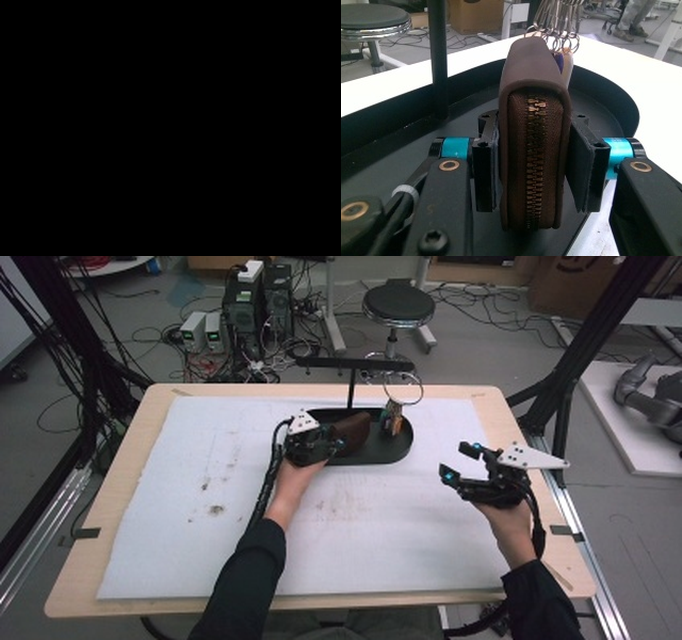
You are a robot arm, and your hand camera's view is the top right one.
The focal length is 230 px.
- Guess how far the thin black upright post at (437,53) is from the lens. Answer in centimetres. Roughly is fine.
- 17 cm from the camera.
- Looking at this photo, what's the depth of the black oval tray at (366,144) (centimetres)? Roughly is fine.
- Looks like 17 cm.
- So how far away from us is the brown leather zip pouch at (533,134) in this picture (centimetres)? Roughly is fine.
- 8 cm or so.
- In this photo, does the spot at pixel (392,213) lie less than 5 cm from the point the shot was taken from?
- No
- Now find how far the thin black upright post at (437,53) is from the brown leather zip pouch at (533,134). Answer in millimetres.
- Approximately 119 mm.
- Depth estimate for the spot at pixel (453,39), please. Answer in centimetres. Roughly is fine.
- Around 223 cm.
